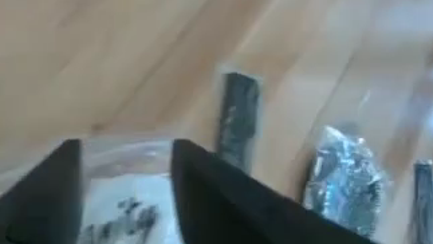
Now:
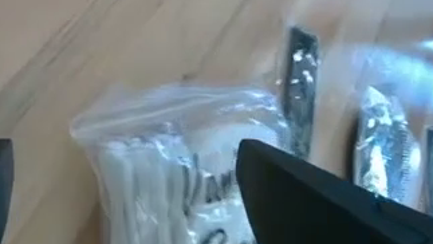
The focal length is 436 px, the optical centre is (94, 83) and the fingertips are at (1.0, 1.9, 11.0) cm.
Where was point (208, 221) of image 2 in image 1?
out of view
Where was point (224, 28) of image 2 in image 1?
[143, 80]
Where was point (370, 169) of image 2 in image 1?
[324, 209]
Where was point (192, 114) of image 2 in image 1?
[83, 167]
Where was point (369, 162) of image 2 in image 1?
[323, 202]
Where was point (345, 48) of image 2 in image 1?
[300, 87]
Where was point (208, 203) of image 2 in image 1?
out of view
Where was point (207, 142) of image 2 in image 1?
[93, 194]
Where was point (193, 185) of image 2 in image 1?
[76, 234]
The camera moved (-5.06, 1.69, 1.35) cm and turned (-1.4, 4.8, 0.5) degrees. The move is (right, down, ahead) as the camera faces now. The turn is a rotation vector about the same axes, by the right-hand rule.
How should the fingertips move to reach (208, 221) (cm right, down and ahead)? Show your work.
Match in image 1: out of view, so can't triangulate
Depth ≈ 13.9 cm
Right of the camera = (x − centre x) × depth / focal length = (208 − 94) × 13.9 / 436 = 3.6 cm
Down from the camera = (y − centre y) × depth / focal length = (221 − 83) × 13.9 / 436 = 4.4 cm
Offset = (right, down, depth) − fingertips = (3.6, 4.4, 13.9) − (1.0, 1.9, 11.0) = (2.6, 2.5, 2.9) cm
Between the fingers? no
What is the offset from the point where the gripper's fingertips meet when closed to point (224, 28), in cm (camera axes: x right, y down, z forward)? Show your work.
Match in image 1: (143, 80)
Lens distortion: small
Without the rotation = (143, 80) rotated by (1.4, -4.8, -0.5) degrees = (106, 69)
Parallax in x = 106 − 224 = -118 px
Pixels from centre = 106 − 94 = 12 px
Depth = (focal length × move right − pixels from centre × move ahead) / parallax = (436 × (-5.06) − 12 × 1.35) / (-118) = (-2206.16 − 16.2) / (-118) = -2222.36 / (-118) = 18.8 cm
Right of the camera = (x − centre x) × depth / focal length = (224 − 94) × 18.8 / 436 = 5.6 cm
Down from the camera = (y − centre y) × depth / focal length = (28 − 83) × 18.8 / 436 = -2.4 cm
Offset = (right, down, depth) − fingertips = (5.6, -2.4, 18.8) − (1.0, 1.9, 11.0) = (4.6, -4.3, 7.8) cm
Between the fingers? no
